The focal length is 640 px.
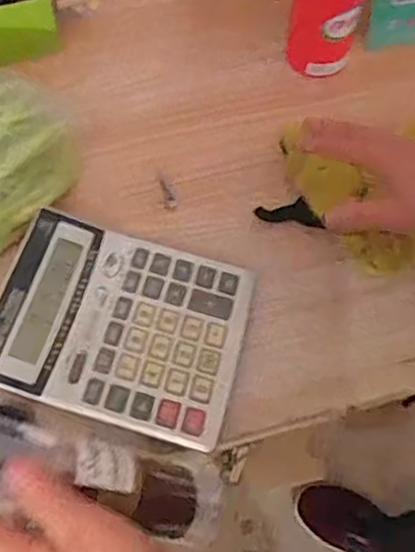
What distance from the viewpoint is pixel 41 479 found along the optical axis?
384 millimetres

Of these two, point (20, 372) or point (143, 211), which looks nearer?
point (20, 372)

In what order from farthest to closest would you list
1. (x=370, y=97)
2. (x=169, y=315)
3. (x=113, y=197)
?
(x=370, y=97) → (x=113, y=197) → (x=169, y=315)

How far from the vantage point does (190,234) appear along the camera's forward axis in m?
0.585

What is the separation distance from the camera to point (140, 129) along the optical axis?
2.068 ft

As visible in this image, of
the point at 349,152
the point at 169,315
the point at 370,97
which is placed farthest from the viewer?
the point at 370,97

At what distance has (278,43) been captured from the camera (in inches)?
26.27

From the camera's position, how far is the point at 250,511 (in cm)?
117.3

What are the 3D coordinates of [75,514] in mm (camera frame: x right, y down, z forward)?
(-74, 129, 382)

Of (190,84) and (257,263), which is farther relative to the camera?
(190,84)

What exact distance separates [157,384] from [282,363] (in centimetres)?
10.5

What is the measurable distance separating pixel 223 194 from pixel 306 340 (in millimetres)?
154

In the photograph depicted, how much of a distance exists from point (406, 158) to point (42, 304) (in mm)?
309

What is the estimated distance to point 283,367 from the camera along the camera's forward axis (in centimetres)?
54.2

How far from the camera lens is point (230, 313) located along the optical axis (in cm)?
53.7

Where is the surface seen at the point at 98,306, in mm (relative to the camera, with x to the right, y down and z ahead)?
(-89, 22, 531)

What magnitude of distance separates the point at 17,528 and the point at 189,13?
54.9cm

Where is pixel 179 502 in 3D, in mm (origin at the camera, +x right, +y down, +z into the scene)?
(-19, 144, 453)

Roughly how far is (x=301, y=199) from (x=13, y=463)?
1.082 ft

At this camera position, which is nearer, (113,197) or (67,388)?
(67,388)

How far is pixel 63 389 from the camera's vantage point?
0.502 m

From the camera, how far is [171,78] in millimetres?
664

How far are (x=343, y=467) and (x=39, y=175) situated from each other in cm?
89.8
